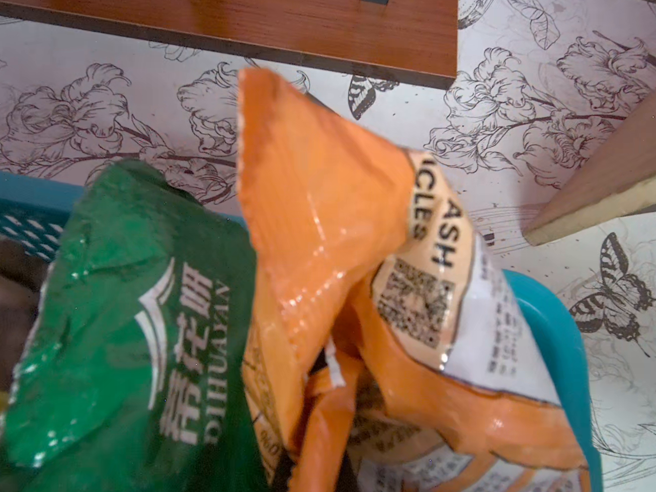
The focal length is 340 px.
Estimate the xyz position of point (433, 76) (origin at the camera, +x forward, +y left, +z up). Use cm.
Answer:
(29.2, -9.0, 13.5)

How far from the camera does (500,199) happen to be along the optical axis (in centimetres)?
28.3

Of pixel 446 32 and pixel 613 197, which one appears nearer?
pixel 613 197

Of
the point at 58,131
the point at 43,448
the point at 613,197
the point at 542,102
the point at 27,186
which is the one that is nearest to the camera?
the point at 43,448

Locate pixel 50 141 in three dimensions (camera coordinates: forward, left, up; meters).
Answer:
(0.250, 0.213, 0.075)

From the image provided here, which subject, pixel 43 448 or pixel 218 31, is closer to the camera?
pixel 43 448

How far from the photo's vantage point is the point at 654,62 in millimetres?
336

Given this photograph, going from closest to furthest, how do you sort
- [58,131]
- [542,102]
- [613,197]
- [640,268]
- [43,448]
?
[43,448] → [613,197] → [58,131] → [640,268] → [542,102]

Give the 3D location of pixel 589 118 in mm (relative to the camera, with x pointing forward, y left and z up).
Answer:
(312, -234, 107)

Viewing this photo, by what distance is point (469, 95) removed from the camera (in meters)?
0.304

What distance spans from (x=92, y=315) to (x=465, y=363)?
8.6 centimetres

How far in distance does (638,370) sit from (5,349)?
1.195 ft

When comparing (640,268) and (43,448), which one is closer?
(43,448)

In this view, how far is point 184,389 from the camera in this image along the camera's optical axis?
0.085 metres

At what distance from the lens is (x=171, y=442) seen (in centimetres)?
8.0

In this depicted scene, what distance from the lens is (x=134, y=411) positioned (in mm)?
76

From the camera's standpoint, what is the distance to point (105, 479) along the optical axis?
0.071m

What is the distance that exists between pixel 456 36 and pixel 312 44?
128mm

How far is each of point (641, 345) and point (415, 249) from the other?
0.992 feet

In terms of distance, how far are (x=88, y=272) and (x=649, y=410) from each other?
35.5 cm

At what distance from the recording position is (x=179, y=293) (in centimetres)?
9.0

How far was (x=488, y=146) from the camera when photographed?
29.4cm

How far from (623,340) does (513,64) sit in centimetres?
23.5
